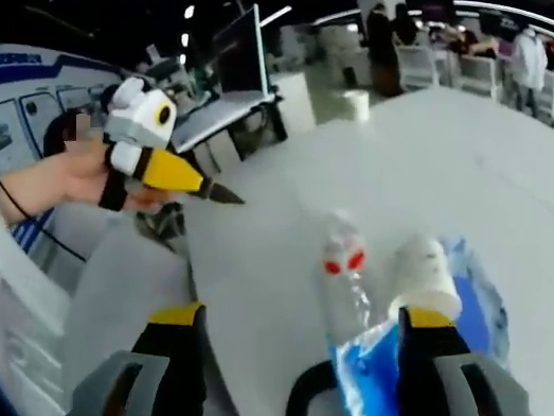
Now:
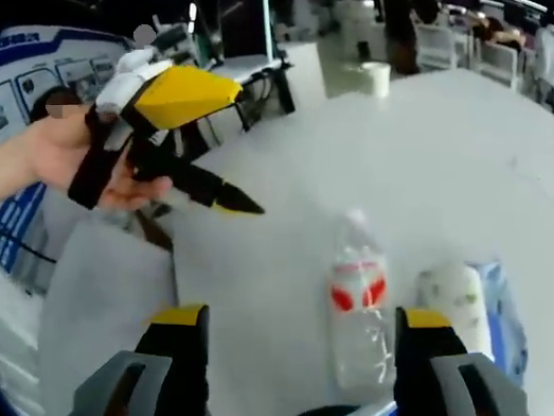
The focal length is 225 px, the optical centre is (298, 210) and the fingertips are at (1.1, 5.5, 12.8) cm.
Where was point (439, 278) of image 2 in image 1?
[407, 246]
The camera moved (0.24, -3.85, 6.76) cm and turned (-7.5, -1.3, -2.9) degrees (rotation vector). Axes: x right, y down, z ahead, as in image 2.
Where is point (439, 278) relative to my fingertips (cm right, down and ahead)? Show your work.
Match in image 1: (407, 246)
Lens distortion: too large to triangulate
Depth by eye ≈ 15.3 cm
Right of the camera ≈ 11.6 cm
Down from the camera ≈ 5.6 cm
Offset = (right, down, depth) - fingertips = (11.6, 5.6, 15.3) - (1.1, 5.5, 12.8) = (10.5, 0.1, 2.5) cm
If I closed now, would that point be between the fingertips? no
